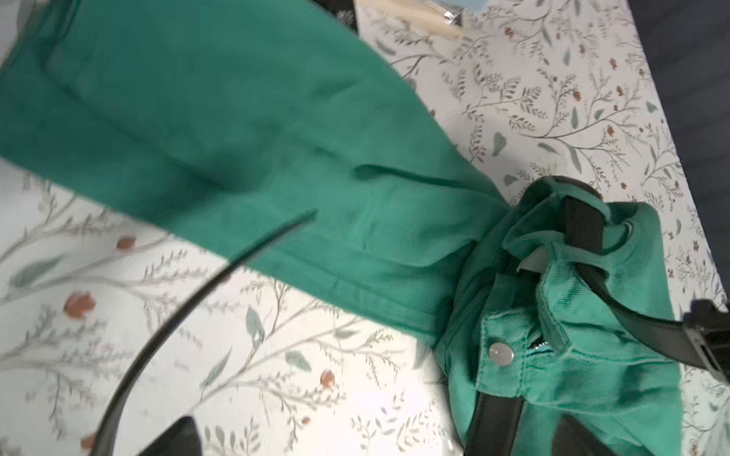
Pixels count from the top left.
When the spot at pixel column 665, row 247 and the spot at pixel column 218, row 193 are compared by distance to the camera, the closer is the spot at pixel column 218, row 193.
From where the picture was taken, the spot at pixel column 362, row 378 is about 0.279m away.
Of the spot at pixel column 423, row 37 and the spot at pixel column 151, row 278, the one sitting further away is the spot at pixel column 423, row 37.
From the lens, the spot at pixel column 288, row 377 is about 0.256m away.
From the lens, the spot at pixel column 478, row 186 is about 0.336m away.
